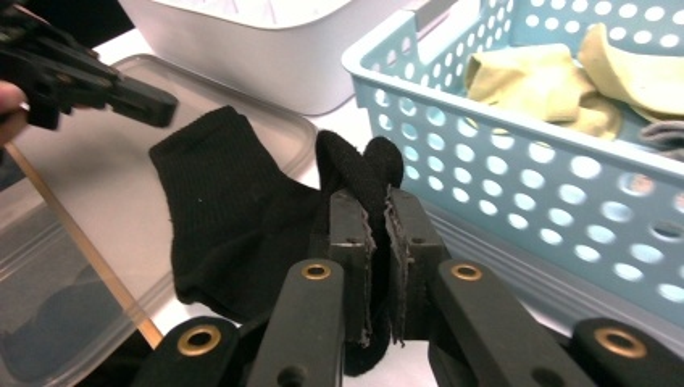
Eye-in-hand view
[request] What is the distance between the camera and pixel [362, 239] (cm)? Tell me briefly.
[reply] Seen from the camera, pixel [362, 239] lies at a depth of 7.8 cm.
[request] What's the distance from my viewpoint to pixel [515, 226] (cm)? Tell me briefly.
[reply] Pixel [515, 226] is at a depth of 16.9 cm.
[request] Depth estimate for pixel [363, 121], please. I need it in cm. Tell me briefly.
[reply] From the viewpoint of this photo, pixel [363, 121] is 27.1 cm away.
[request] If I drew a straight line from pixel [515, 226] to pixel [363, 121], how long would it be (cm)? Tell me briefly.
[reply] From pixel [515, 226] to pixel [363, 121] it is 14.1 cm.
